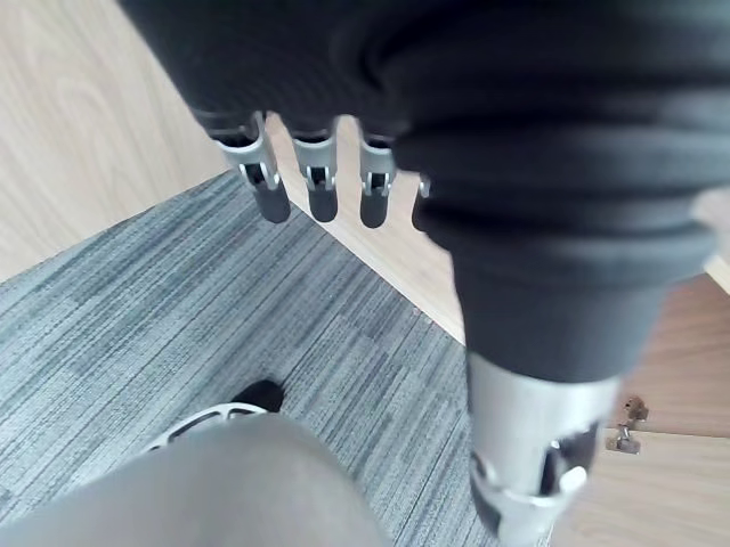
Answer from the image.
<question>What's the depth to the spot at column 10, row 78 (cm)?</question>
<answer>24.6 centimeters</answer>
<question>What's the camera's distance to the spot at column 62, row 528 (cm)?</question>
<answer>11.3 centimeters</answer>
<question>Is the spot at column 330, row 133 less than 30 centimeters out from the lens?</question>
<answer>Yes</answer>
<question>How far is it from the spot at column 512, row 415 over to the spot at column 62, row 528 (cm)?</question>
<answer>15.1 centimeters</answer>
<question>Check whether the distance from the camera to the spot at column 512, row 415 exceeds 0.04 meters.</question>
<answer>Yes</answer>
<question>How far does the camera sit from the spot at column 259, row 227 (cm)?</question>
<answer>64.5 centimeters</answer>
